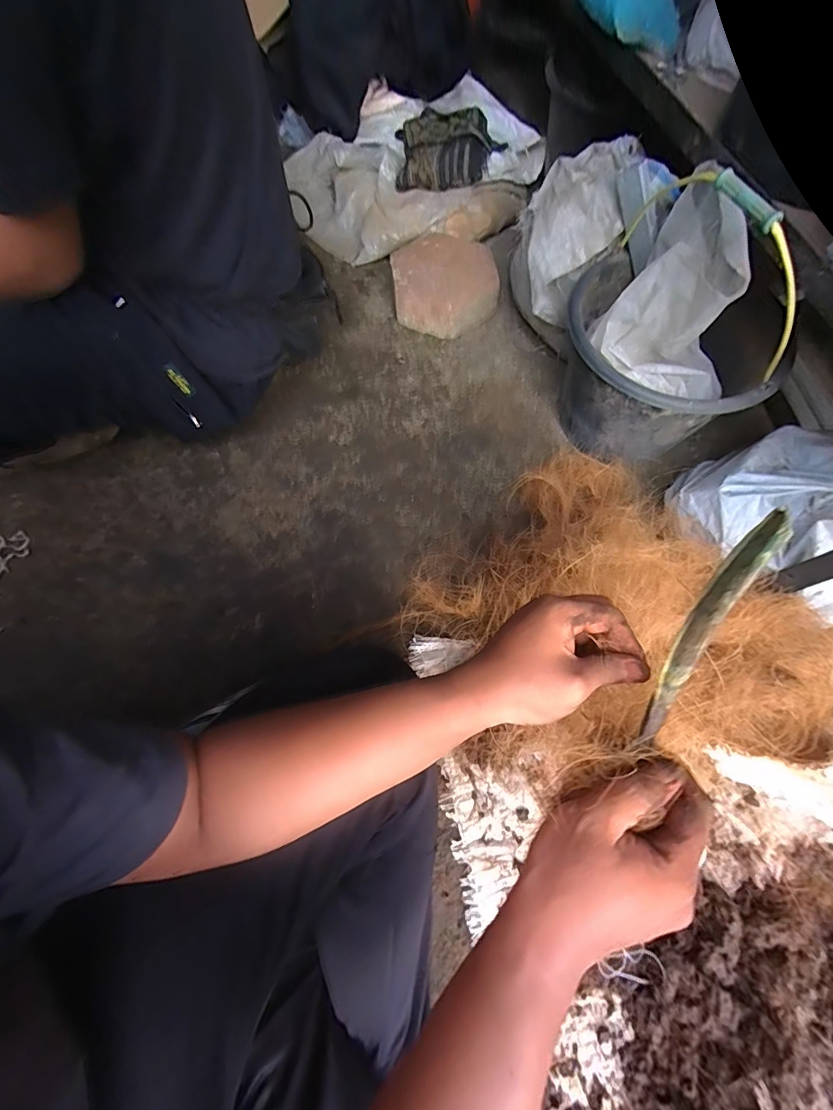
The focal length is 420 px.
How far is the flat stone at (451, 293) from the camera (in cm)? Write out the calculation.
Edges: (393, 286), (499, 286)
Actual size ≈ 20.1 cm
Size in pixels = 499 - 393 = 106 px
Distance = focal length · actual size / size in pixels = 420 · 20.1 / 106 = 79.6 cm
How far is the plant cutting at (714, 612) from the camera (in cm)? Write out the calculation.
Edges: (788, 512), (639, 730)
Actual size ≈ 16.3 cm
Size in pixels = √((788 - 639)² + (730 - 512)²) = 264 px
Distance = focal length · actual size / size in pixels = 420 · 16.3 / 264 = 25.9 cm
